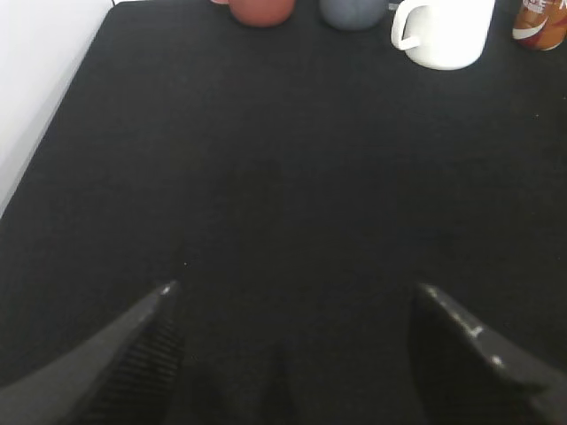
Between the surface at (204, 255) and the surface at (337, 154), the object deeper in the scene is the surface at (337, 154).
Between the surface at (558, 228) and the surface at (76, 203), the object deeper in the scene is the surface at (76, 203).
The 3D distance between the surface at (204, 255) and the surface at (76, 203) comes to 0.136 m.
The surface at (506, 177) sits 0.377 m from the camera.
